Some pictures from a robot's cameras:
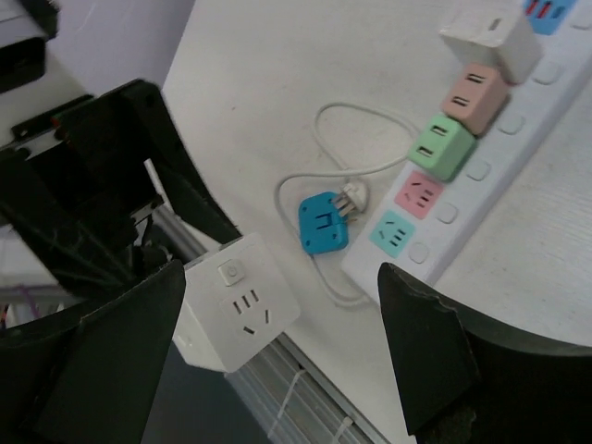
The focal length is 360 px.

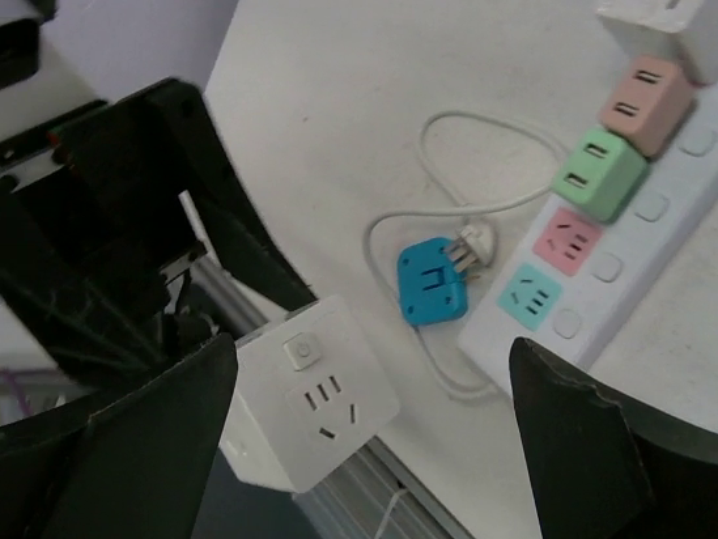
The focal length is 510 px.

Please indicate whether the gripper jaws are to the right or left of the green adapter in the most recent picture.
left
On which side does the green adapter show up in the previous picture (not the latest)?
right
